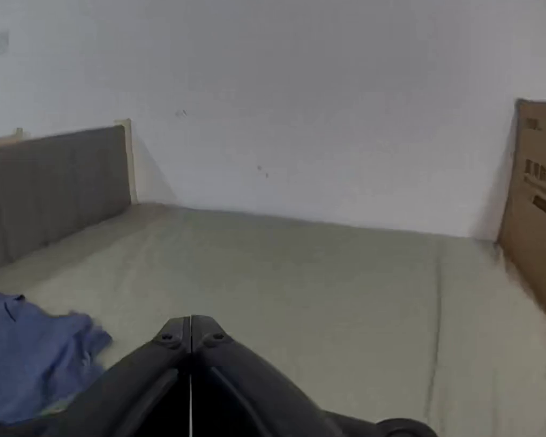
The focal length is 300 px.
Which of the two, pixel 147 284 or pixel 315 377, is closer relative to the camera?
pixel 315 377

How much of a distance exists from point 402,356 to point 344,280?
0.261m

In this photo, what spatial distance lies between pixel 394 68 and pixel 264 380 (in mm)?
1037

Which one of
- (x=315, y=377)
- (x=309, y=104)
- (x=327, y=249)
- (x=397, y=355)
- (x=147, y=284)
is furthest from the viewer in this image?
(x=309, y=104)

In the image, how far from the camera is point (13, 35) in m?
1.090

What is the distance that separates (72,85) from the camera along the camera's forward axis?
113.4 centimetres

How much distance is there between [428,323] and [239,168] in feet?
2.648

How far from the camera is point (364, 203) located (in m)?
1.051

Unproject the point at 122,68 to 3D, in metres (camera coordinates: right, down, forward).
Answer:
(-0.603, -0.639, 1.060)

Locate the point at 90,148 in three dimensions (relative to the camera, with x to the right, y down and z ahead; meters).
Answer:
(-0.650, -0.254, 0.934)

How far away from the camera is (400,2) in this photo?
0.790m

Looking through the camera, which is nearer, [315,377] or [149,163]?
[315,377]

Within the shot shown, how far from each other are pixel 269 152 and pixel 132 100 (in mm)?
624

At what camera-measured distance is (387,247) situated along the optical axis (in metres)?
0.905

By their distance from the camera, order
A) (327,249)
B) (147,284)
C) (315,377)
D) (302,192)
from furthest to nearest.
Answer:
(302,192)
(327,249)
(147,284)
(315,377)

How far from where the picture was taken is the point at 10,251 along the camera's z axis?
0.646 meters

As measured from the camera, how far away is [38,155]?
2.355 ft

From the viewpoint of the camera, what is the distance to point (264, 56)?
3.113 feet

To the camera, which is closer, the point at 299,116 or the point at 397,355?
the point at 397,355

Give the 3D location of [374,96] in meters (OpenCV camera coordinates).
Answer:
(0.348, -0.381, 0.925)

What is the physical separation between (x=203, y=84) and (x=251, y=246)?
61.8 cm

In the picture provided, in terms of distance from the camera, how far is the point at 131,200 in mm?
1195

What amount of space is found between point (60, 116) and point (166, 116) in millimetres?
662
